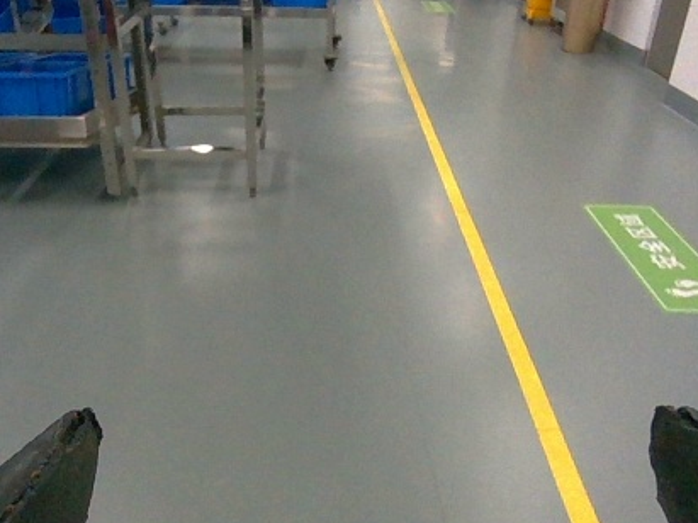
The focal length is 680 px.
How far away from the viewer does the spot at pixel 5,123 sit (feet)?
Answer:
7.5
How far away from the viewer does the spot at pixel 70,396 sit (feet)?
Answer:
5.2
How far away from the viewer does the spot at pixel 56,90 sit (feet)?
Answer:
7.4
